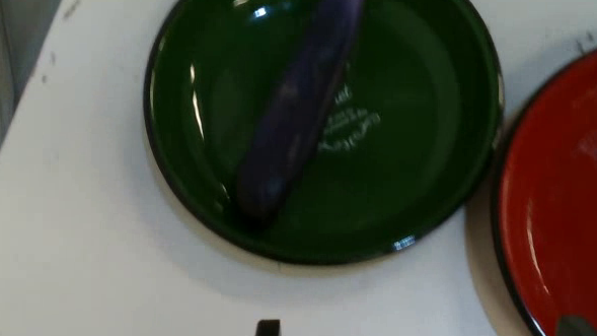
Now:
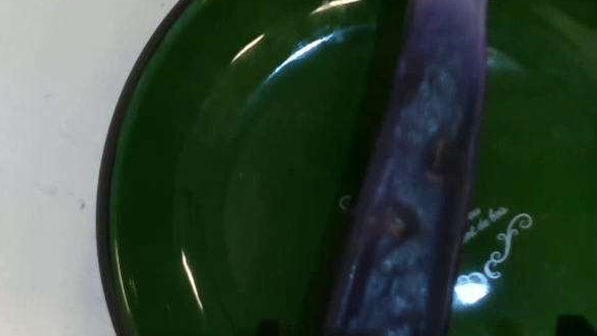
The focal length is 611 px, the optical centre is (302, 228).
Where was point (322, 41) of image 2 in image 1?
[276, 7]
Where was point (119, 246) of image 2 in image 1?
[151, 89]
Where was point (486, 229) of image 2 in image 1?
[354, 120]
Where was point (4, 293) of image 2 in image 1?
[83, 119]
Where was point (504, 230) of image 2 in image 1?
[363, 121]
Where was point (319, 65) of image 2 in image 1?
[276, 20]
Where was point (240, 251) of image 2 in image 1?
[216, 112]
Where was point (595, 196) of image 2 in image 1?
[416, 109]
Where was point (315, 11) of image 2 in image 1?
out of view
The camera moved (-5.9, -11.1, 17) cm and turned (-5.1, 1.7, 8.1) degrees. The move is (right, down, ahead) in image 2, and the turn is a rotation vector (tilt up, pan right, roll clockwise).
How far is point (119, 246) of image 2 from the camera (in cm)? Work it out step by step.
Match in image 1: (151, 89)
Lens distortion: small
With the camera's turn undone = (151, 89) rotated by (5.1, -1.7, -8.1) degrees = (105, 54)
Parallax in y = 54 - 246 = -192 px
Pixels from centre = 54 - 228 = -174 px
Depth = (focal length * move down - pixels from centre * move ahead) / parallax = (611 * (-11.1) - (-174) * 17) / (-192) = (-6782.1 - (-2958)) / (-192) = -3824.1 / (-192) = 19.9 cm
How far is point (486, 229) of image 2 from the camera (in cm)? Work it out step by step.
Match in image 1: (354, 120)
Lens distortion: small
With the camera's turn undone = (354, 120) rotated by (5.1, -1.7, -8.1) degrees = (317, 58)
Parallax in y = 58 - 229 = -171 px
Pixels from centre = 58 - 228 = -170 px
Depth = (focal length * move down - pixels from centre * move ahead) / parallax = (611 * (-11.1) - (-170) * 17) / (-171) = (-6782.1 - (-2890)) / (-171) = -3892.1 / (-171) = 22.8 cm
